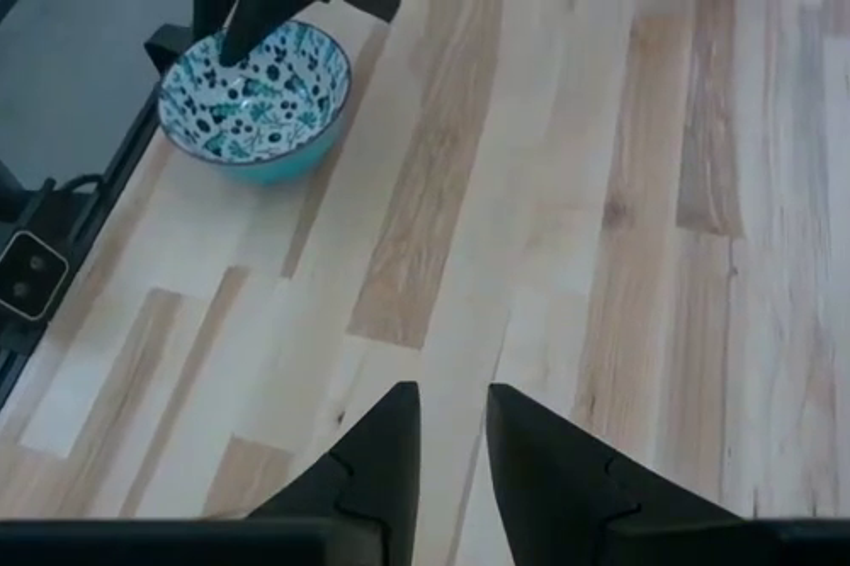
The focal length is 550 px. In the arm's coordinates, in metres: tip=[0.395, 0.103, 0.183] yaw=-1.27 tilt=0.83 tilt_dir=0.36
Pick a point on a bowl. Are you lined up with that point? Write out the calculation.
Bowl: pixel (252, 116)
Where the gripper would land if lowered straight down: (447, 515)
Gap right in the picture ~ -0.124 m
Gap up in the picture ~ 0.257 m
Picture right, in the arm's axes = (cos(yaw), sin(yaw)) = (cos(-1.27), sin(-1.27)) = (0.296, -0.955)
Picture up, in the arm's axes = (-sin(yaw), cos(yaw)) = (0.955, 0.296)
Move = gap right * picture right + gap up * picture up = -0.124 * (0.296, -0.955) + 0.257 * (0.955, 0.296) = (0.209, 0.194) m
New position = tip + move = (0.395, 0.103) + (0.209, 0.194) = (0.604, 0.297) m
Distance to move = sqrt(0.209**2 + 0.194**2) = 0.285 m
Lined up (within 0.02 m)? 0.285 >= 0.02, so no
